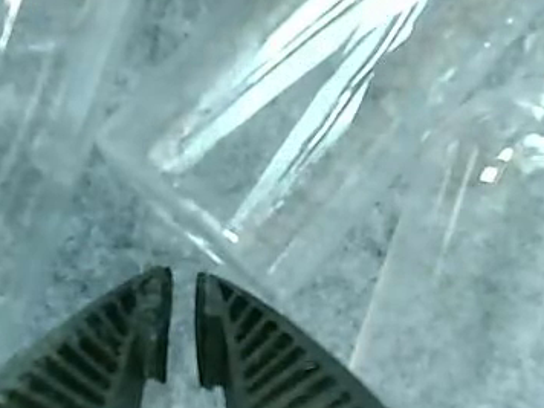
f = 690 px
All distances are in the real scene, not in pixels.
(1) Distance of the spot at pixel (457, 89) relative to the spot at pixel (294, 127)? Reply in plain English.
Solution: 3.5 centimeters
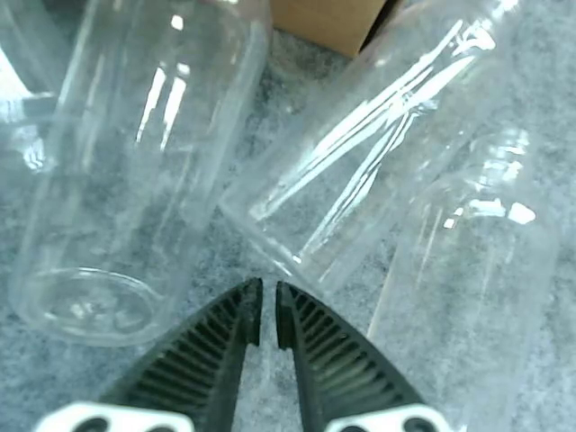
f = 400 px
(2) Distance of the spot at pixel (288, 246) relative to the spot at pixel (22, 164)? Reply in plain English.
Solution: 8.8 centimeters
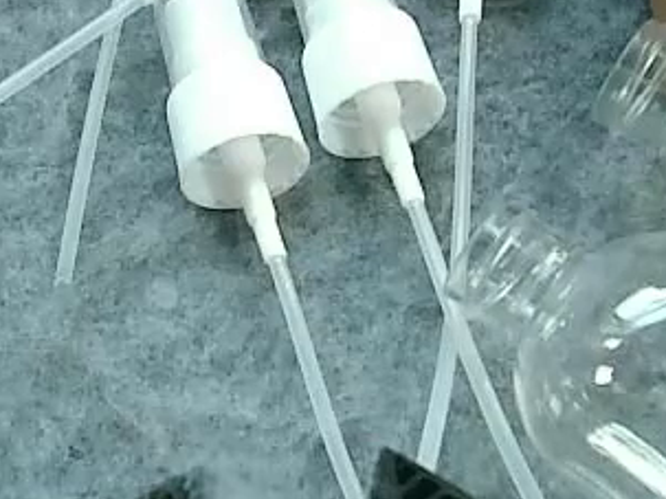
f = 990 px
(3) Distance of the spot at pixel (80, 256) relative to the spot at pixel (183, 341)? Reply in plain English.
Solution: 2.6 centimeters
